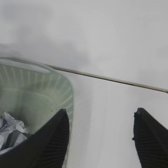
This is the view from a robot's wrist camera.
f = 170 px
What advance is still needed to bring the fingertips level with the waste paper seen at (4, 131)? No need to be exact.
About 9cm.
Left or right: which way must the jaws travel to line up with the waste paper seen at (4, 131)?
Left, no doubt.
